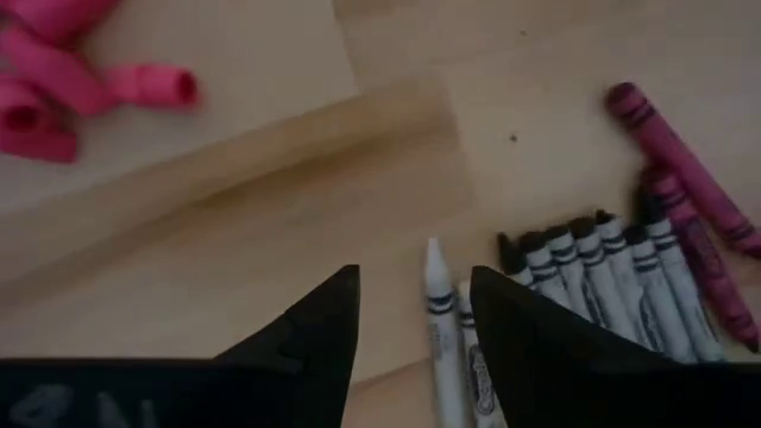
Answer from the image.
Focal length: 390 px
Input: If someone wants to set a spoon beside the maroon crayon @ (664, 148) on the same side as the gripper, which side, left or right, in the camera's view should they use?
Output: left
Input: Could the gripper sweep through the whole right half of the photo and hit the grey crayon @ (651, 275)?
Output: yes
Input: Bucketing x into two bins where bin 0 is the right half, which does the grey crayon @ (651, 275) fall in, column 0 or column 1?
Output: column 0
